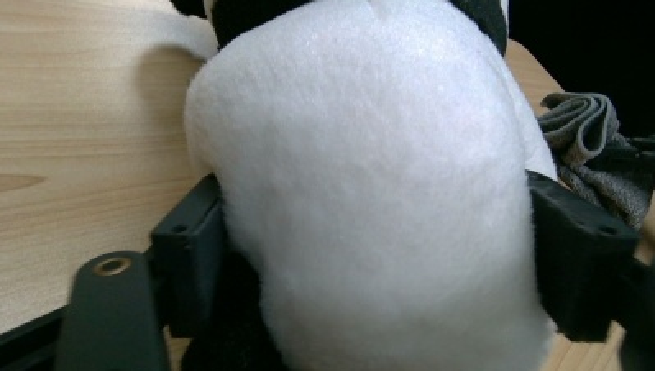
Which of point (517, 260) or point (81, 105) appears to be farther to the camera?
point (81, 105)

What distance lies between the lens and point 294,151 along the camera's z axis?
0.08m

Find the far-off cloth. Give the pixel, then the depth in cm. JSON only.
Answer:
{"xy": [581, 138], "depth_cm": 33.1}

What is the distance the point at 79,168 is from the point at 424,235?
0.13 metres

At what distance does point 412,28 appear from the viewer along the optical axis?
77mm

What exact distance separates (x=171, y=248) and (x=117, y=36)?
164 mm

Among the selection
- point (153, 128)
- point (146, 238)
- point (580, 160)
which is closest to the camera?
point (146, 238)

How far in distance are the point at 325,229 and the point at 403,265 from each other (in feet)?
0.06

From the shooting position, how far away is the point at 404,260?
0.07m

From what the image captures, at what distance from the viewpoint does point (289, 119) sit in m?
0.08

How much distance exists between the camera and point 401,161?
0.07m

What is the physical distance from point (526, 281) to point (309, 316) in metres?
0.05

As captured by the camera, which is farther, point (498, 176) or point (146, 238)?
point (146, 238)

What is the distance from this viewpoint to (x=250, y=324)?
81mm

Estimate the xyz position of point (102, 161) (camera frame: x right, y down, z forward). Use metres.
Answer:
(-0.090, -0.010, 0.142)

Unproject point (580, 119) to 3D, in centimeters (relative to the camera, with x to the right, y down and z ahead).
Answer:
(23.8, -6.3, 32.8)

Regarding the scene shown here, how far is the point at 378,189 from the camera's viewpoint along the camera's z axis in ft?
0.24

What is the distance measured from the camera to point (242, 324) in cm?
8.1
